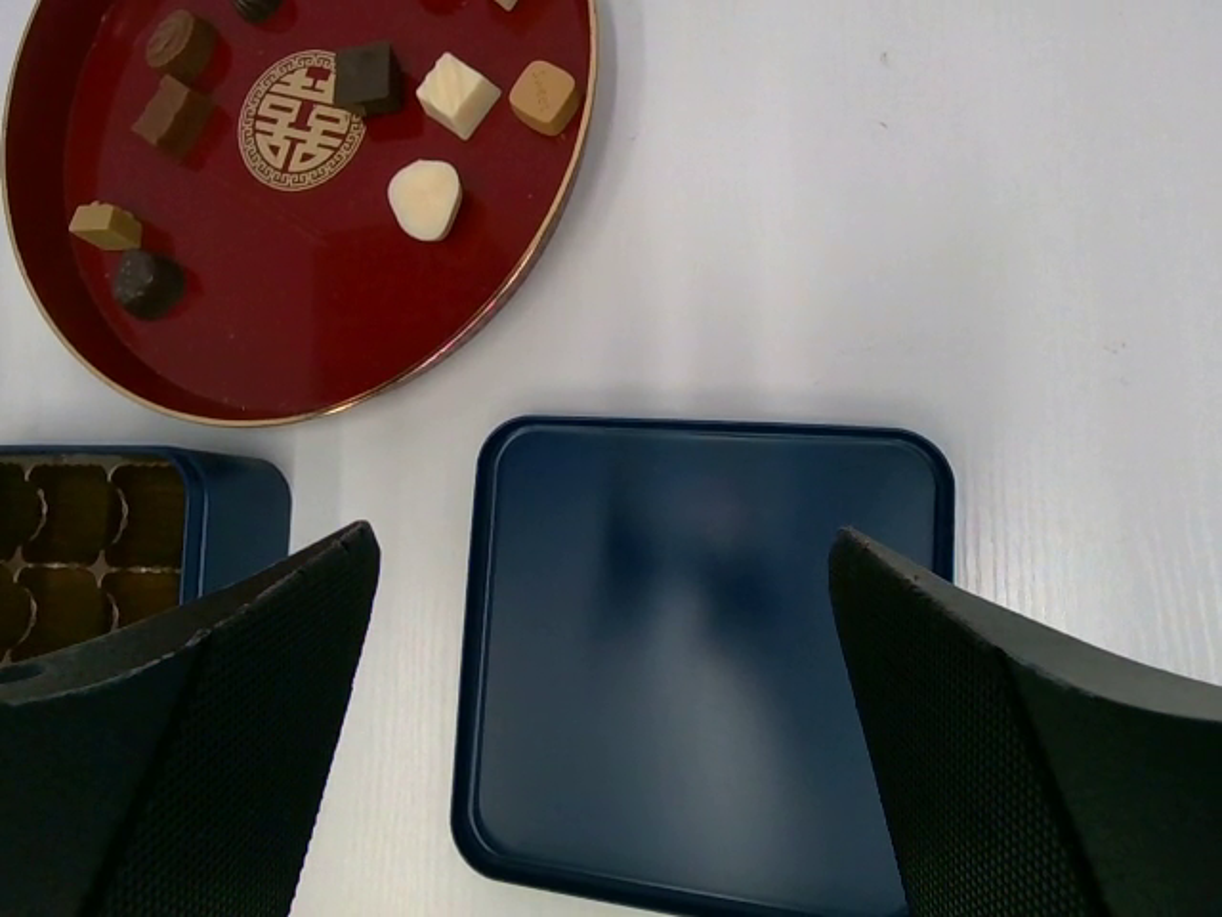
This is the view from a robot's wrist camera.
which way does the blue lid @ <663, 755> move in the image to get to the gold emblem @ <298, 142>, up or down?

up

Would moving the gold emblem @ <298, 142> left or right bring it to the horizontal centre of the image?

right

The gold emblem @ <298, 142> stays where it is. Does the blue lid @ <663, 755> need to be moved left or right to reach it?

left

